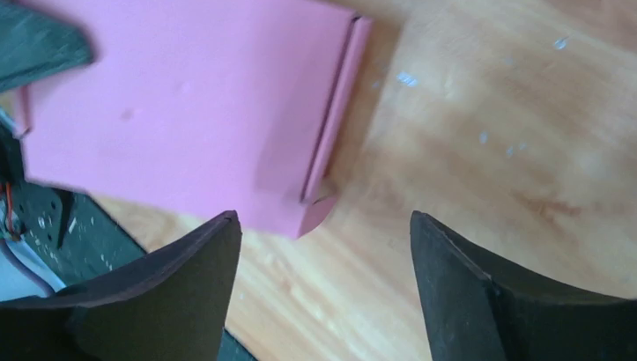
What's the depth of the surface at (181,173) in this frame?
16.5 centimeters
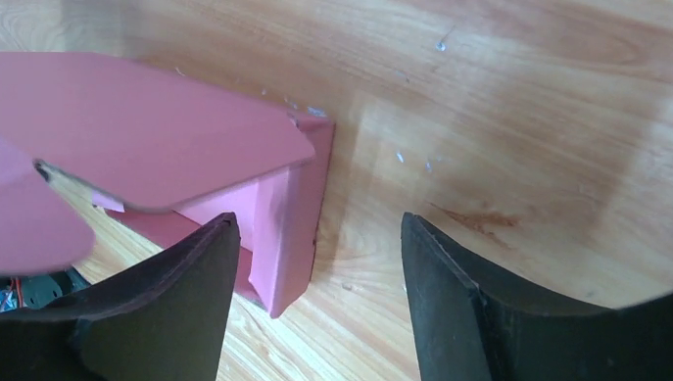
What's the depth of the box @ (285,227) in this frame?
16.0 centimeters
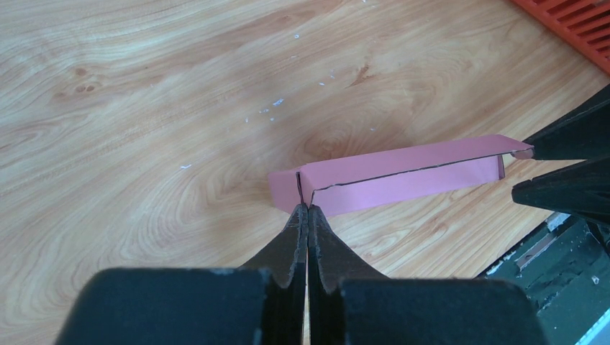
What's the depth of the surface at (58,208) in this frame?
18.5 centimeters
